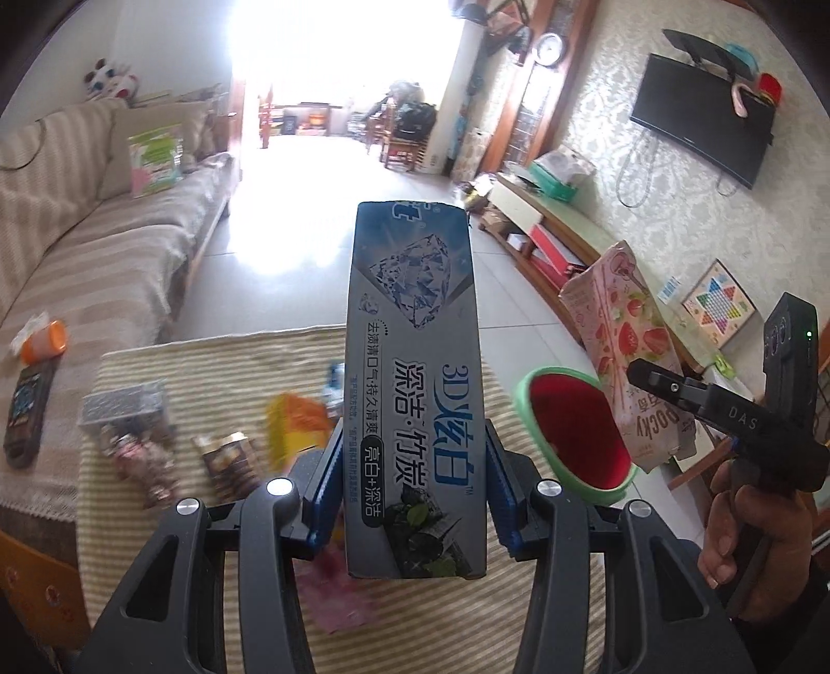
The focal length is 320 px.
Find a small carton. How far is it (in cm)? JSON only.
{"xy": [413, 406], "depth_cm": 9.8}
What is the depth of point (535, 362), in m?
1.171
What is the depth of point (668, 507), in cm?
79.4
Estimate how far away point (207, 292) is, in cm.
102.3
